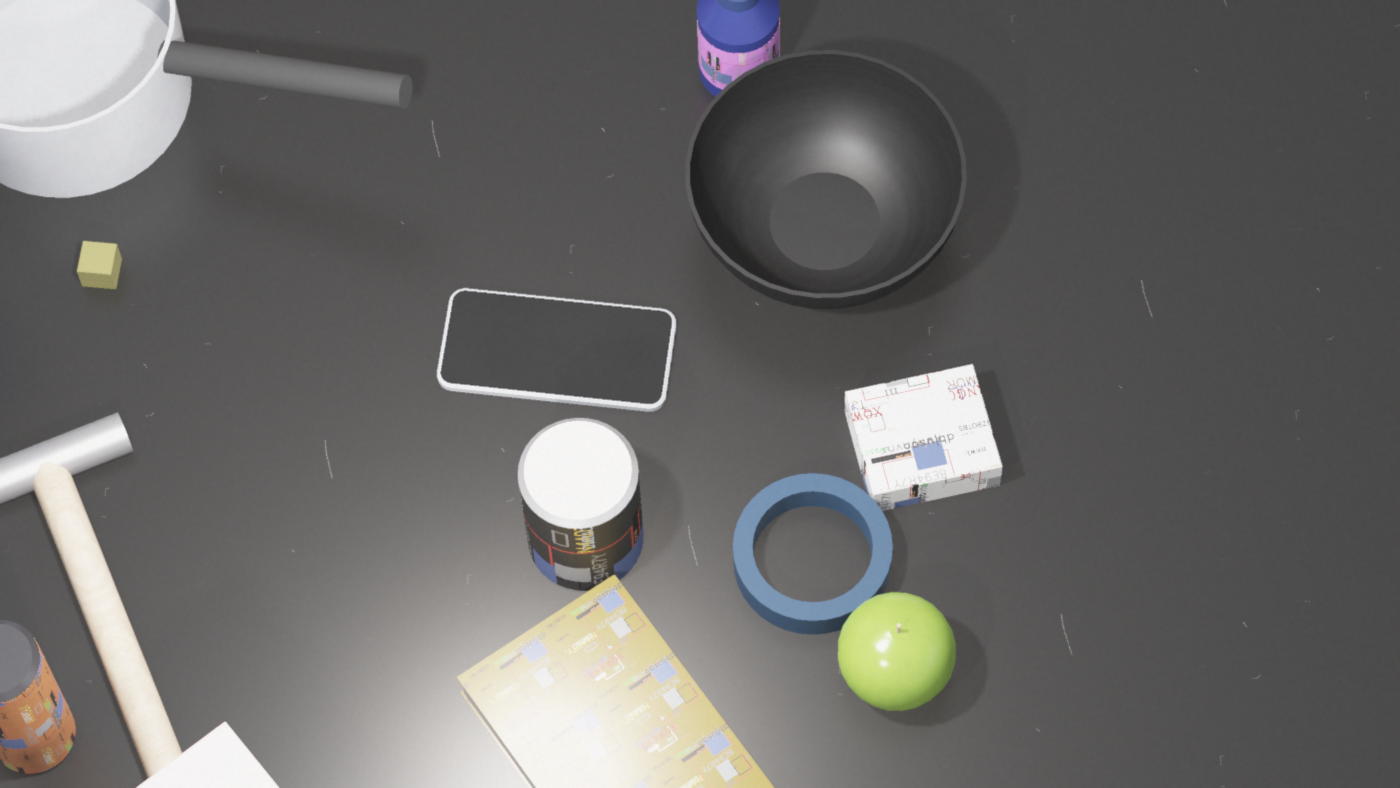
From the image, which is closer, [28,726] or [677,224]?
[28,726]

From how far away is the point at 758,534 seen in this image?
242.1 centimetres

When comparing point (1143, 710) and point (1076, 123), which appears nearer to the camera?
point (1143, 710)

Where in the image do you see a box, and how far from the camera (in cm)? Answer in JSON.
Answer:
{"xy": [923, 438], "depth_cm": 241.9}

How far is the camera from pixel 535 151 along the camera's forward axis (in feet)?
8.36

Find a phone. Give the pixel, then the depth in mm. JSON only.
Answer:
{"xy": [557, 350], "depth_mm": 2475}

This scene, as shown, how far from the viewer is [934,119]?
248.8 cm

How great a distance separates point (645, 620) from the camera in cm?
237.4

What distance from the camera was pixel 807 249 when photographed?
2508 mm

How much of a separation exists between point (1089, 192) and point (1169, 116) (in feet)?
0.26

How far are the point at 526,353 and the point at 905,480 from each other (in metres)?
0.27

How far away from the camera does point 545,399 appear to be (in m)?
2.47

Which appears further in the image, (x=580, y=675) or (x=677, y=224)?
(x=677, y=224)

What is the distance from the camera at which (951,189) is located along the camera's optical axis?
2.48m

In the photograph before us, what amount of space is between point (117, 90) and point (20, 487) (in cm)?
30.2

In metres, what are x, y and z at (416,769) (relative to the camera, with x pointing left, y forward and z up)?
(0.176, 2.364, -0.234)

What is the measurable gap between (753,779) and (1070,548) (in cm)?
26.2

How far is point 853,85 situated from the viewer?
98.96 inches

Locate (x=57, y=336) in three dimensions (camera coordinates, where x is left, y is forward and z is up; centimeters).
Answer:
(42.2, 249.6, 3.8)
